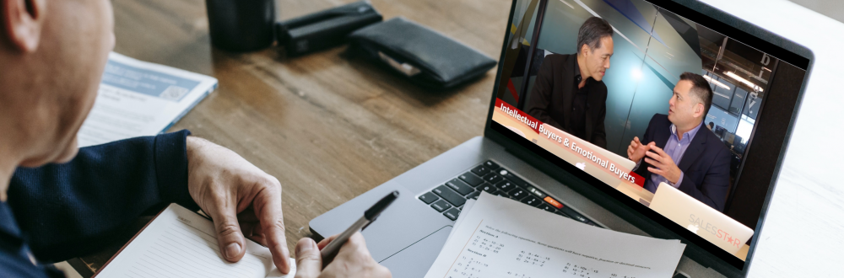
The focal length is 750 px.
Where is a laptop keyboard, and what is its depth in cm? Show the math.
Position in the image: (493, 185)
Opposite edges: (420, 195), (596, 224)
Size in the image = √((596 - 420)² + (224 - 195)²) = 178 px
Physical size ≈ 18.1 cm
Depth = focal length × physical size / size in the image = 750 × 18.1 / 178 = 76.3 cm
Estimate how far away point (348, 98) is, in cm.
97.0
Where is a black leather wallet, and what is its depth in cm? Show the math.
Position in the image: (420, 53)
Opposite edges: (349, 34), (488, 70)
Size in the image = √((488 - 349)² + (70 - 34)²) = 144 px
Physical size ≈ 19.2 cm
Depth = focal length × physical size / size in the image = 750 × 19.2 / 144 = 100.0 cm
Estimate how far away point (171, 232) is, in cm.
66.3
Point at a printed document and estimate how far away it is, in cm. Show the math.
Position in the image: (141, 99)
Opposite edges: (77, 135), (213, 77)
Size in the image = √((213 - 77)² + (135 - 77)²) = 148 px
Physical size ≈ 18.1 cm
Depth = focal length × physical size / size in the image = 750 × 18.1 / 148 = 91.7 cm
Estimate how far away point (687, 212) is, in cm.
67.6
